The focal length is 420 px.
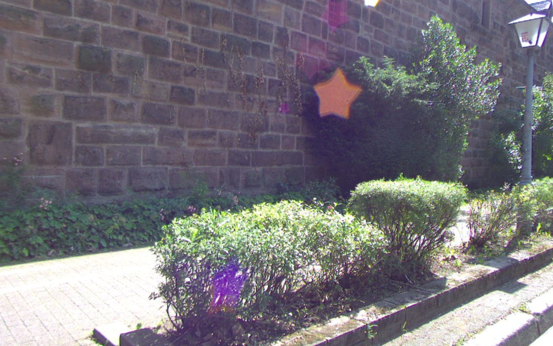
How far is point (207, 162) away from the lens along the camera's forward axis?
338 inches

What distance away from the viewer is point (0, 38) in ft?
19.1

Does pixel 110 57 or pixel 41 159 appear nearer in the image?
pixel 41 159

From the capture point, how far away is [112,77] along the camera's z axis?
23.2ft

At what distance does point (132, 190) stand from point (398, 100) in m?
6.81

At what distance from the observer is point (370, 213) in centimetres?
448

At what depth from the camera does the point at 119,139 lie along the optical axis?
7.22 meters

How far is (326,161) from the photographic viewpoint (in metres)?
11.2

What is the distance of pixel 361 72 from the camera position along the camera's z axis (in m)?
10.1

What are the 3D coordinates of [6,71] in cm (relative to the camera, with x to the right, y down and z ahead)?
(-397, -143, 594)

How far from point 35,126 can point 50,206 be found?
1.42m

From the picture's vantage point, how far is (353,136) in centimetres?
1036

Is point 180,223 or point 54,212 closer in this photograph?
point 54,212

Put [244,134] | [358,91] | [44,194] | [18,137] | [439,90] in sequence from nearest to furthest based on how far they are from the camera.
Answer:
1. [44,194]
2. [18,137]
3. [244,134]
4. [358,91]
5. [439,90]

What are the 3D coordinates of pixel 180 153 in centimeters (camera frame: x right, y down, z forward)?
(-186, -36, 812)

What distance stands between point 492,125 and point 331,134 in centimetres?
1218

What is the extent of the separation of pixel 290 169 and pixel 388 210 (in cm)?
619

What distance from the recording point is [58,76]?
6.46 metres

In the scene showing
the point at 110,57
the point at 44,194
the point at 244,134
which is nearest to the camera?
the point at 44,194

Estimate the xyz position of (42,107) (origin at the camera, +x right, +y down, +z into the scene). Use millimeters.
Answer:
(-3606, -976, 6286)

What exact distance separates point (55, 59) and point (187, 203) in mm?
3022

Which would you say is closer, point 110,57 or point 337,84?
point 110,57

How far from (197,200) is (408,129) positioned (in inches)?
244
